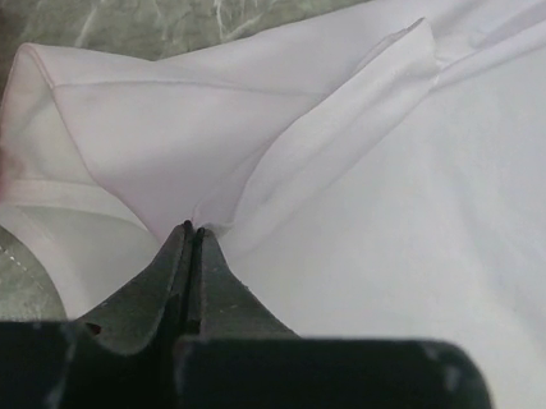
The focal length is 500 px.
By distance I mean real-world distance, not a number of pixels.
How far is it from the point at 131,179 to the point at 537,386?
339 mm

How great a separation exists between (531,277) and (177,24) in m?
0.312

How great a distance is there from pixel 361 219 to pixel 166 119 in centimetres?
14.1

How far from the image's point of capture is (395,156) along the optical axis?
1.116 feet

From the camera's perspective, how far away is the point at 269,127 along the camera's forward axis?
305mm

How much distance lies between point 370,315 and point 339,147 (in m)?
0.113

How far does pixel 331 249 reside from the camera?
12.86 inches

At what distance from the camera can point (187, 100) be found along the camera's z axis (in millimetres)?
283

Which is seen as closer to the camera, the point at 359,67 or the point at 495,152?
the point at 359,67

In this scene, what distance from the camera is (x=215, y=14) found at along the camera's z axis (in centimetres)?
28.6

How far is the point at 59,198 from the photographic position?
25.9 cm

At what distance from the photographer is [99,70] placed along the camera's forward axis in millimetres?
259

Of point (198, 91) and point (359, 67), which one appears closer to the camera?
point (198, 91)

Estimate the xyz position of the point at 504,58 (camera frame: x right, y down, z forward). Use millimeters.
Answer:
(164, -105, 370)

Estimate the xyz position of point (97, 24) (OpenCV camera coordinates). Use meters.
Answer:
(-0.096, -0.099, 0.261)

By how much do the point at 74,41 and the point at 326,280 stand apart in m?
0.208

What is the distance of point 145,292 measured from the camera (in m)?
0.093

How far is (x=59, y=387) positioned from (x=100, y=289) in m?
0.254

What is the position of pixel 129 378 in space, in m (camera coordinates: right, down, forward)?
(-0.013, 0.016, 0.045)

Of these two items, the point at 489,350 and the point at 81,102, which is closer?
the point at 81,102

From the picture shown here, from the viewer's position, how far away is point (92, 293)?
0.270m

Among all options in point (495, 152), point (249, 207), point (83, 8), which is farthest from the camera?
point (495, 152)

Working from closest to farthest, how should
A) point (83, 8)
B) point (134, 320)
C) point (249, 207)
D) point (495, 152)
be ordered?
point (134, 320) < point (83, 8) < point (249, 207) < point (495, 152)
